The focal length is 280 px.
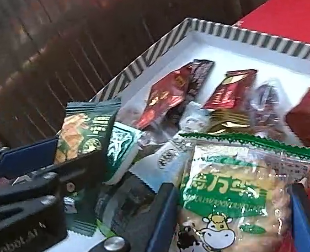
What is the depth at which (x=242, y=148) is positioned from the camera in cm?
11.7

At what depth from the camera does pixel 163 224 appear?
9.7 cm

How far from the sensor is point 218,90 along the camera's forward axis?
0.842 feet

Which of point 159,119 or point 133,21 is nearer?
point 159,119

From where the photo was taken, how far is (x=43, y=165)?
0.195m

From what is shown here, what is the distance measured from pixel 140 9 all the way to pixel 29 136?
0.317 meters

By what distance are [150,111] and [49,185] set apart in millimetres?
140

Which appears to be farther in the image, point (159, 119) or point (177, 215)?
point (159, 119)

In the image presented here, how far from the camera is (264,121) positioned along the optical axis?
0.580ft

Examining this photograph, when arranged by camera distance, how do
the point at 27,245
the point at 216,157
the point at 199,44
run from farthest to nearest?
1. the point at 199,44
2. the point at 216,157
3. the point at 27,245

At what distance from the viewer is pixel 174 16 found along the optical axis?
55.7cm

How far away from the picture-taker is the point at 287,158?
11.1cm

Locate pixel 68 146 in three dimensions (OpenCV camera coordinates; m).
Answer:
(-0.063, 0.014, 0.197)

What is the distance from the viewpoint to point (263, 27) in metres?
0.330

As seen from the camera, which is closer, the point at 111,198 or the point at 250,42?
the point at 111,198

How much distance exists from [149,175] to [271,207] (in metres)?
0.124

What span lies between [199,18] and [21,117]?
0.422 m

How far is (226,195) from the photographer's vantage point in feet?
0.355

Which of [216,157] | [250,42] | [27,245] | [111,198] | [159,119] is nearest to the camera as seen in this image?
[27,245]

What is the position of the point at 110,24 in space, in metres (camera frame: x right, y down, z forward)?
(-0.090, -0.183, 0.496)

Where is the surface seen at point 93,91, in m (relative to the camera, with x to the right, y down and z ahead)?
(-0.122, -0.065, 0.540)

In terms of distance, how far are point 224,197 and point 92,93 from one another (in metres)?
0.468

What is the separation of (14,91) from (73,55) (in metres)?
0.126
